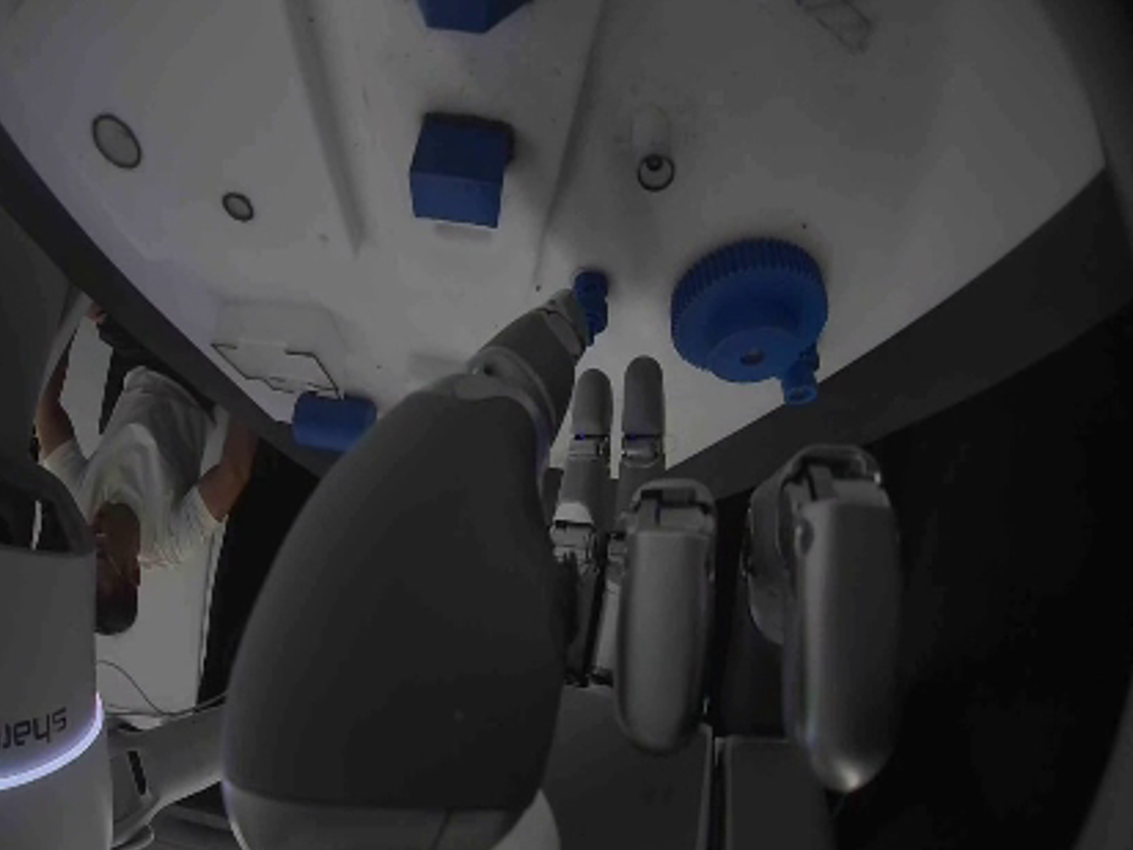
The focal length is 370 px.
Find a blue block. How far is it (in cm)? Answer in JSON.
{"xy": [455, 174], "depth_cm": 6.9}
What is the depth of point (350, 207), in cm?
10.3
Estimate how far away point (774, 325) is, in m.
0.096
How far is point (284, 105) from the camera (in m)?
0.067
